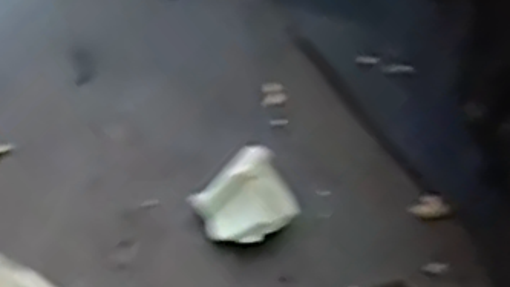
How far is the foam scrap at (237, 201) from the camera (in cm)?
63.5
